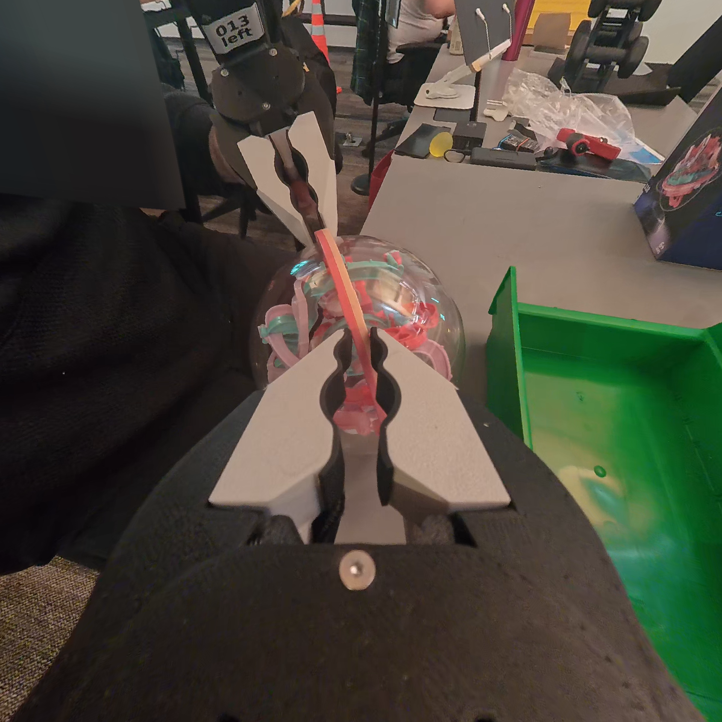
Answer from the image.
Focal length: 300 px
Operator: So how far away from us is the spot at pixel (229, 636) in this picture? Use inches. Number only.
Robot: 1.7
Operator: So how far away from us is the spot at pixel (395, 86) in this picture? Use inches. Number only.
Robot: 70.8
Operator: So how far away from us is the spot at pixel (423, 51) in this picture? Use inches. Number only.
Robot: 65.7
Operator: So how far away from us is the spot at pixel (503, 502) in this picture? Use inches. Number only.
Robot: 2.5
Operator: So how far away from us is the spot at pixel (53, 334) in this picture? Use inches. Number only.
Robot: 6.9
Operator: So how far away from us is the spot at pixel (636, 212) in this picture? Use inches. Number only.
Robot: 20.1
